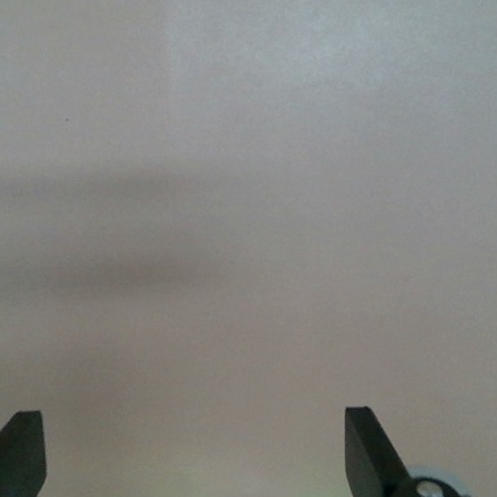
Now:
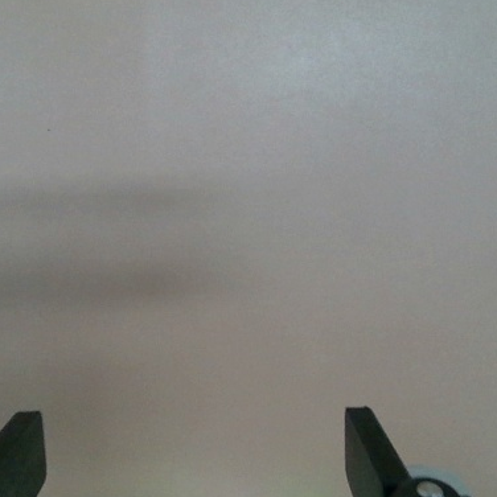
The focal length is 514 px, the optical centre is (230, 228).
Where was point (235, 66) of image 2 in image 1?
[259, 54]
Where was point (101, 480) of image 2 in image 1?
[120, 473]
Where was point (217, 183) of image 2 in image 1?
[239, 173]
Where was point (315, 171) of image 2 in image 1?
[339, 161]
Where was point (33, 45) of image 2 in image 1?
[51, 32]
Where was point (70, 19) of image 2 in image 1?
[89, 5]
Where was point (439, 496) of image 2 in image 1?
on the gripper
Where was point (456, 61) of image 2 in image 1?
[485, 48]
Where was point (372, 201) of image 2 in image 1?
[396, 192]
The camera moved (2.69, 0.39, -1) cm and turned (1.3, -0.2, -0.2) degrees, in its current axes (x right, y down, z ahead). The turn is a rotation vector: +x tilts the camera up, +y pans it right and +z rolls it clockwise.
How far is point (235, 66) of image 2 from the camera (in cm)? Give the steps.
In image 1: (259, 54)
Lens distortion: small
Without the rotation = (259, 54) rotated by (-1.3, 0.2, 0.2) degrees = (261, 67)
Shift in x = 261 - 235 = 26 px
Pixels from centre = 261 - 230 = 31 px
Depth = (focal length * move right - pixels from centre * move ahead) / shift = (514 * 2.69 - 31 * (-1)) / 26 = (1382.66 - (-31)) / 26 = 1413.66 / 26 = 54.4 cm
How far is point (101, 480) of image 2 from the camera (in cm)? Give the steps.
In image 1: (120, 473)
Lens distortion: small
Without the rotation = (120, 473) rotated by (-1.3, 0.2, 0.2) degrees = (120, 487)
Shift in x = 120 - 101 = 19 px
Pixels from centre = 120 - 230 = -110 px
Depth = (focal length * move right - pixels from centre * move ahead) / shift = (514 * 2.69 - (-110) * (-1)) / 19 = (1382.66 - 110) / 19 = 1272.66 / 19 = 67.0 cm
